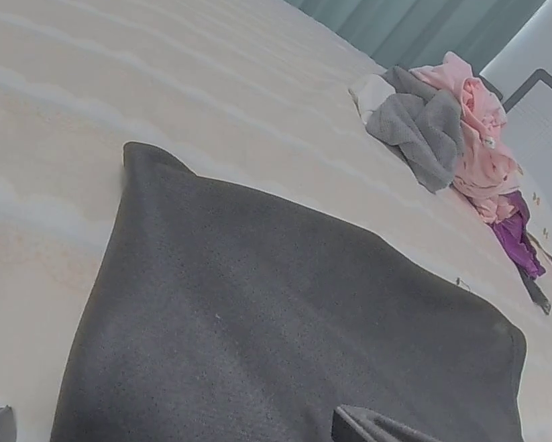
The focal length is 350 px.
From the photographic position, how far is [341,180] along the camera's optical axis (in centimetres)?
29.4

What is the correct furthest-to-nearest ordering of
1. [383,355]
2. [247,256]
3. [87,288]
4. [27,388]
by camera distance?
[383,355], [247,256], [87,288], [27,388]

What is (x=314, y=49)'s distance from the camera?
0.653 metres

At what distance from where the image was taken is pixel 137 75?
8.37 inches

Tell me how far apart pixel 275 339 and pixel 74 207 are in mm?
92

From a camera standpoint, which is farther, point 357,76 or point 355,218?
point 357,76

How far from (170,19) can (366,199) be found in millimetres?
259

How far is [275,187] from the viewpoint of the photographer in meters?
0.222

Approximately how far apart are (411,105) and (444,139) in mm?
63

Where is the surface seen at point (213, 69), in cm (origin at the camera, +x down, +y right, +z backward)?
(-13.3, -4.9, -29.0)

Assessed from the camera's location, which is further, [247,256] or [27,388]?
[247,256]

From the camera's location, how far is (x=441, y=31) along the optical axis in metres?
1.521

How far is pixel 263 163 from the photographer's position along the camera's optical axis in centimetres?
23.2

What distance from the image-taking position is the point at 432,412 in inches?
6.08

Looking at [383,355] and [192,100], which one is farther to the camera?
[192,100]

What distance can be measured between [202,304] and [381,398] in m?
0.090

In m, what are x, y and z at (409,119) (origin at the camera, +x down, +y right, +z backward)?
(-0.134, 0.182, -0.466)

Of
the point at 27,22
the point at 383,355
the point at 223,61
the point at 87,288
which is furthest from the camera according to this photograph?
the point at 223,61

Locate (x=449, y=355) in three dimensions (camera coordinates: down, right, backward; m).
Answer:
(0.074, 0.104, -0.193)

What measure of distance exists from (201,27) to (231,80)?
120mm

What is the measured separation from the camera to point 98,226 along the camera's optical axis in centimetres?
12.3

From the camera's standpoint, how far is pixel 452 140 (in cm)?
47.5

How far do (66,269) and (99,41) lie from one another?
0.193 meters
